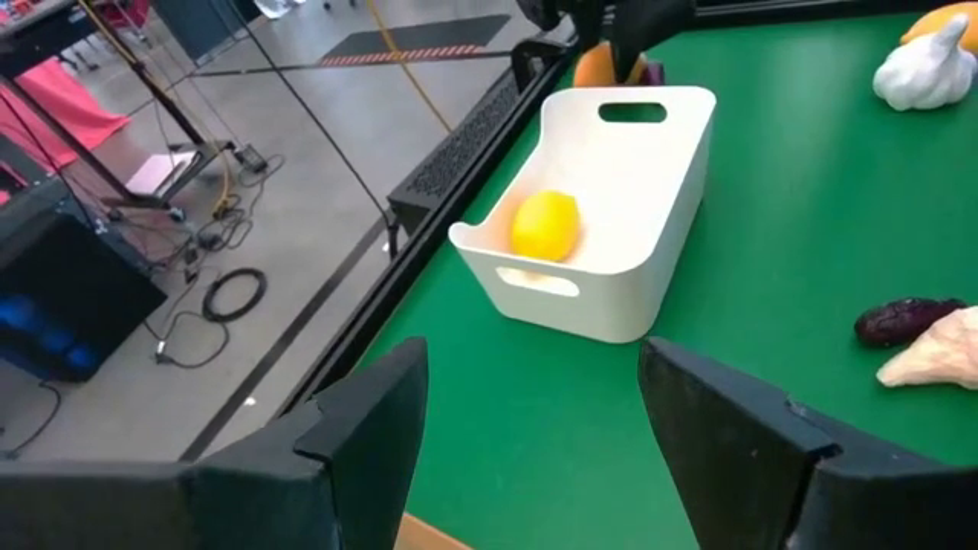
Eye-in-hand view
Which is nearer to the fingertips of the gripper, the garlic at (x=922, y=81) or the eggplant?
the eggplant
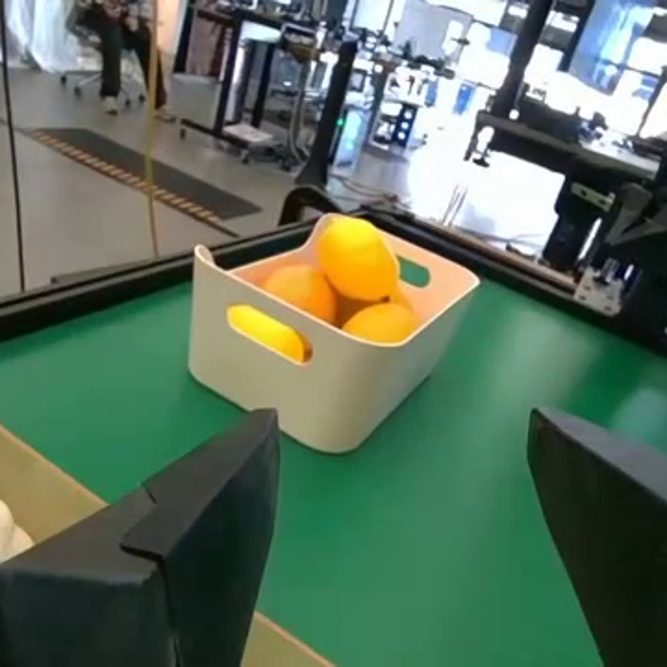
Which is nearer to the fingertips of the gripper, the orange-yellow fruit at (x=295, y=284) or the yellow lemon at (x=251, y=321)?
the yellow lemon
